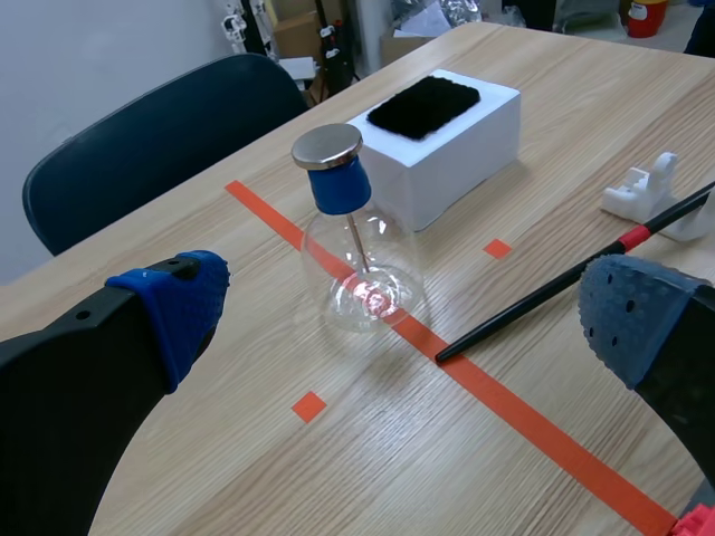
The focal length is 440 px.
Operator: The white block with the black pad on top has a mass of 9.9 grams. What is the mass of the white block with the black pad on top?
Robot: 9.9 grams
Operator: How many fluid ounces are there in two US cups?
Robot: There are 16 US fluid ounces in two US cups.
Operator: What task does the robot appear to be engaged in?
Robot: The robot appears to be preparing to manipulate the objects arranged on the table.
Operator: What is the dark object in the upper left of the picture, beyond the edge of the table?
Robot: It is the backrest of a chair.
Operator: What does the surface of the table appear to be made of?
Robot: Wood or wood-effect laminate
Operator: When you look at this photo, can you tell me which of the two, the surface at [612, 494] or the flask at [358, 280], is positioned farther away from the camera that took it? Answer in a sentence.
Robot: The flask at [358, 280] is further away.
